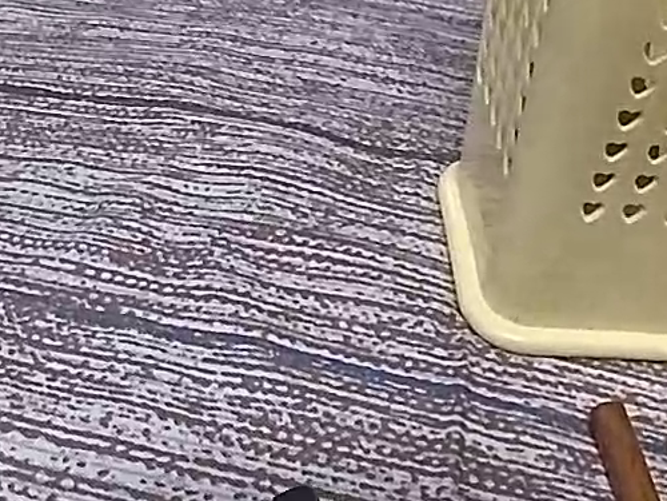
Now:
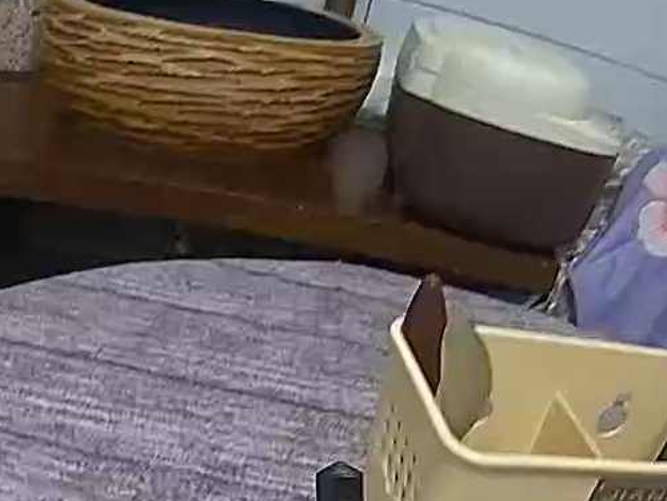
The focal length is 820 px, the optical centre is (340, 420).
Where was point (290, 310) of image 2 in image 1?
out of view
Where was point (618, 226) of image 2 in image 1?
out of view
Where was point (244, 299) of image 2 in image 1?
out of view
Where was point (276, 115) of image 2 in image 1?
out of view
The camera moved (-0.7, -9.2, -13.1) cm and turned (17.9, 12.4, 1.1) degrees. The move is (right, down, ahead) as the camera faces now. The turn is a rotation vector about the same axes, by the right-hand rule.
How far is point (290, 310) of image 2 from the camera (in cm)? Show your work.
Same point in image 1: out of view, so can't triangulate
Depth by eye ≈ 57.6 cm
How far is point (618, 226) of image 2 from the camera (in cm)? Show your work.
Same point in image 1: out of view, so can't triangulate
Depth by eye ≈ 82.5 cm
